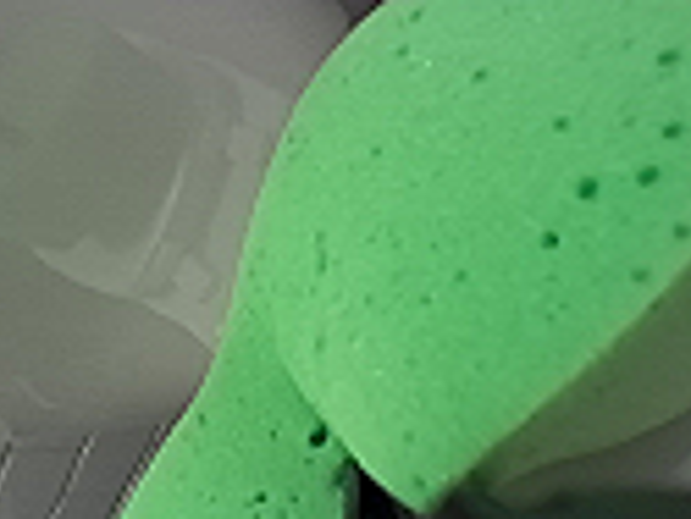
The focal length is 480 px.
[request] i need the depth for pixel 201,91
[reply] Roughly 213 millimetres from the viewpoint.
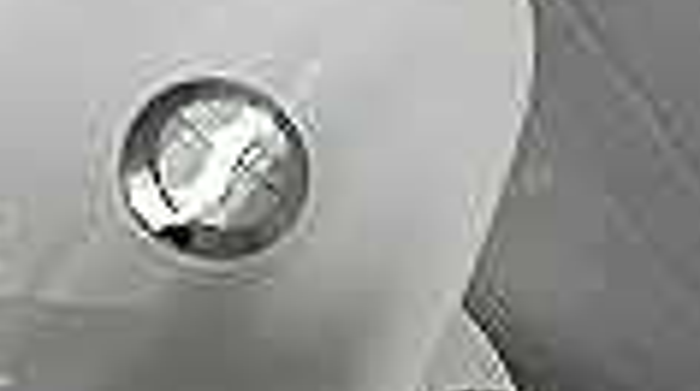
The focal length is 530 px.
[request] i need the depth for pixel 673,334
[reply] Roughly 542 millimetres from the viewpoint.
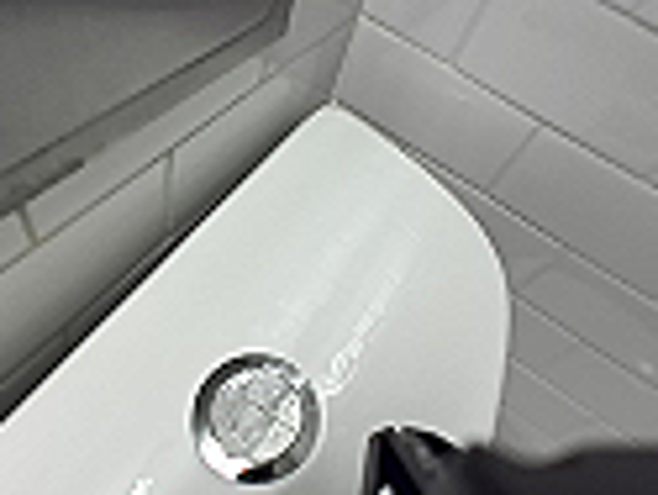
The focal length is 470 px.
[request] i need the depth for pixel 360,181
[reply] Roughly 399 millimetres from the viewpoint.
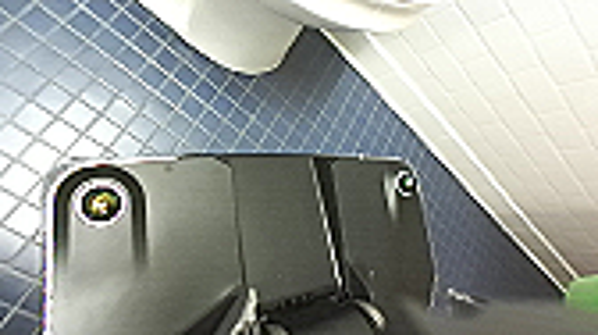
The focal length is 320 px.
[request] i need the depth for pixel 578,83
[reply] Roughly 762 millimetres from the viewpoint.
